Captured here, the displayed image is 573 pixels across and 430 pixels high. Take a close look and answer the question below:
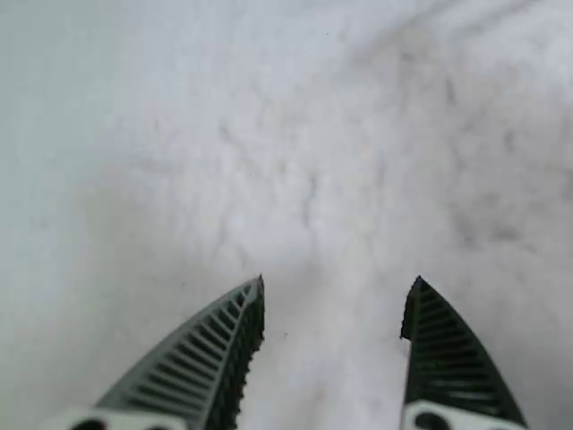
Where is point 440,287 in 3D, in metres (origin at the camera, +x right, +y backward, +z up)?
(0.063, -0.164, -0.029)

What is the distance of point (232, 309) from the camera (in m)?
0.110

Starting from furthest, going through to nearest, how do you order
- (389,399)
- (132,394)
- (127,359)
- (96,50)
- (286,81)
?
(96,50), (286,81), (127,359), (389,399), (132,394)

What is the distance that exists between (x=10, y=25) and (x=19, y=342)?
199 mm

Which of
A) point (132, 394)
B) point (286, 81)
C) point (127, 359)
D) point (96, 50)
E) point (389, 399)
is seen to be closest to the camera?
point (132, 394)

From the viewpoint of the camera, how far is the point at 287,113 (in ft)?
0.656

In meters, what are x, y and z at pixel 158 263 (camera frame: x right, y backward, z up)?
(-0.061, -0.192, -0.023)

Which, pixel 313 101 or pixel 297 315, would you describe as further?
pixel 313 101

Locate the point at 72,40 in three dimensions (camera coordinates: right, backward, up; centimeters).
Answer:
(-12.7, -24.2, 10.5)

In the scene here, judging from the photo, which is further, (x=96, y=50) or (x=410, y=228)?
(x=96, y=50)

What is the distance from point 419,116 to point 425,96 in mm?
11

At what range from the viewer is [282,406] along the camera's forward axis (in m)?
0.164

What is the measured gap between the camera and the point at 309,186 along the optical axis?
187 millimetres

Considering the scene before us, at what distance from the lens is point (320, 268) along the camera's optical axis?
17.6 centimetres

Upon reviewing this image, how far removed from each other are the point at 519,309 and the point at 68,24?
0.284 metres

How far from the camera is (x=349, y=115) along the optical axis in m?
0.193

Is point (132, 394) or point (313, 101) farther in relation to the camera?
point (313, 101)

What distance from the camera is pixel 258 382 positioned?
16.9cm

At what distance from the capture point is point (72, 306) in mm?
195

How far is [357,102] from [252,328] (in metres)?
0.127

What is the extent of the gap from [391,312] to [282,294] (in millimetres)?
46

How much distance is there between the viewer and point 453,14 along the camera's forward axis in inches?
7.71

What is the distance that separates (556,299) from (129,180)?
198 millimetres
